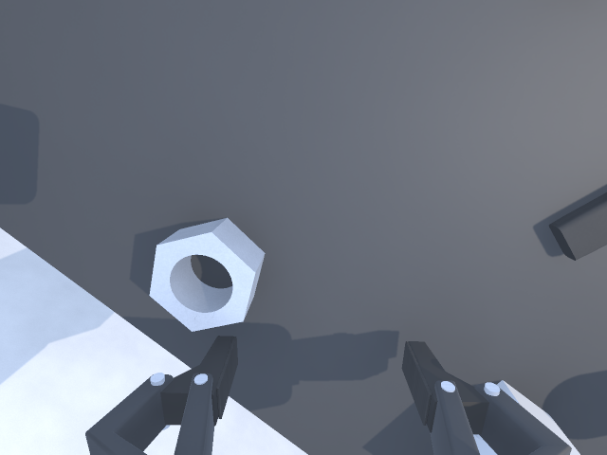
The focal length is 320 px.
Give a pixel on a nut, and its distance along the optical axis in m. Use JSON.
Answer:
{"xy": [191, 290], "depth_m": 0.138}

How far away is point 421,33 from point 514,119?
0.047 m

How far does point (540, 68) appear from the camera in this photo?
0.373ft

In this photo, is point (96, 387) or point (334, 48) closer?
point (334, 48)

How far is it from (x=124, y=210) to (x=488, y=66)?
15.4 centimetres

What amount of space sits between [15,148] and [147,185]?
0.057 m

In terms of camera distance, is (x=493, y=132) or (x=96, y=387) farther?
(x=96, y=387)

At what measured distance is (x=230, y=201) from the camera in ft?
0.444

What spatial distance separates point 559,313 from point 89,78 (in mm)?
217

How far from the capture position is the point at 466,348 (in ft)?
0.487

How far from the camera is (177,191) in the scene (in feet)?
0.445

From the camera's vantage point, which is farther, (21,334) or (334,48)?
(21,334)

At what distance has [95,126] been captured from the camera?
0.130 m

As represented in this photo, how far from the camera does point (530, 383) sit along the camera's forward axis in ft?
0.498

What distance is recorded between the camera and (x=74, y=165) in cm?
13.5

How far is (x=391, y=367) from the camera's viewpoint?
15.4cm

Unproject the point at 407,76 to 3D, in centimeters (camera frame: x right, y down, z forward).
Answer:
(3.8, -5.5, 11.7)

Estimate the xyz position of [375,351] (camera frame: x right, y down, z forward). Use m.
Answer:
(0.034, 0.058, 0.152)
